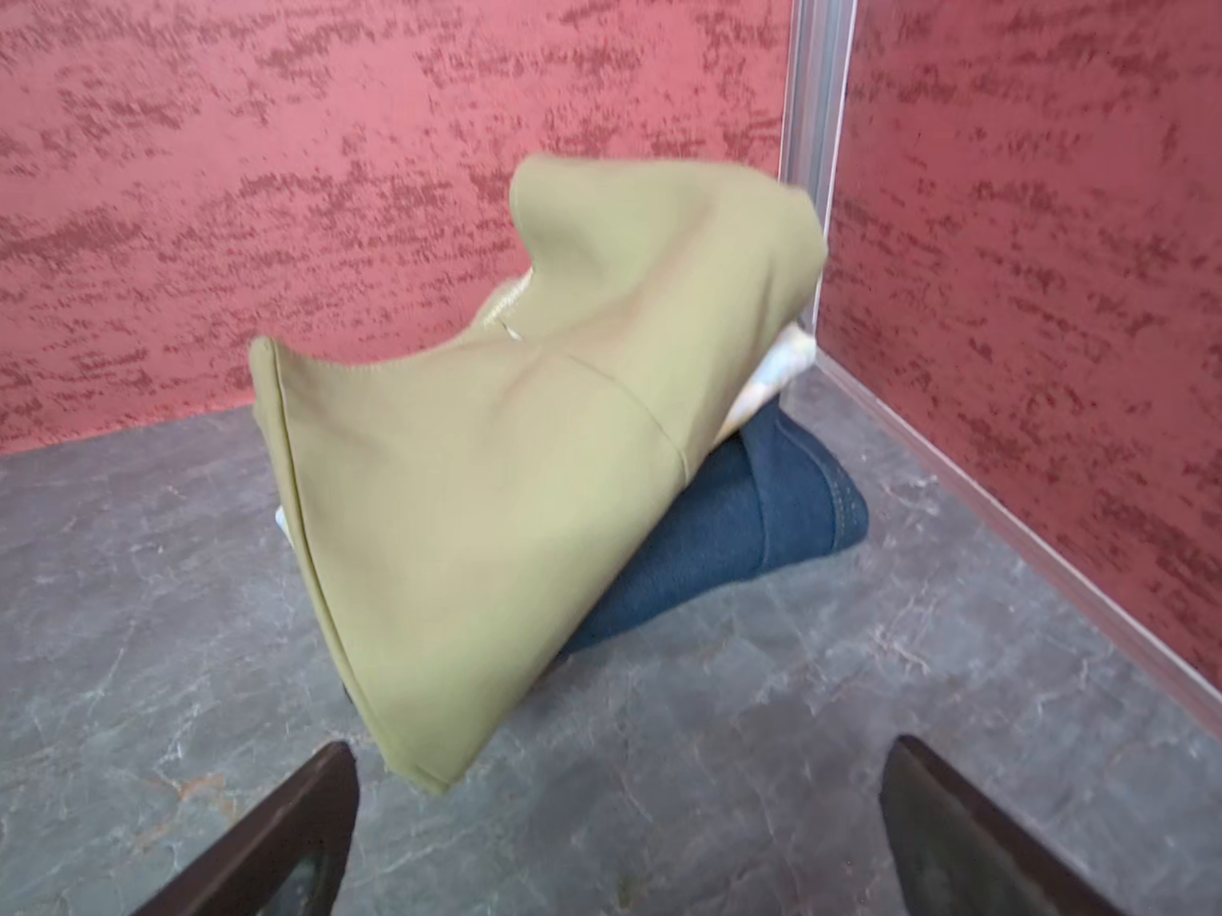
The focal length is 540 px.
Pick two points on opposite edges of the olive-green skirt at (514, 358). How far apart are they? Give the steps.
Physical size ≈ 20.6 cm
Endpoints: (315, 613), (670, 161)
Apparent size = √((670 - 315)² + (613 - 161)²) = 575 px
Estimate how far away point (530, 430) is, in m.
0.180
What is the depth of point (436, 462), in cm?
20.8
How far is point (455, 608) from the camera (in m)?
0.158
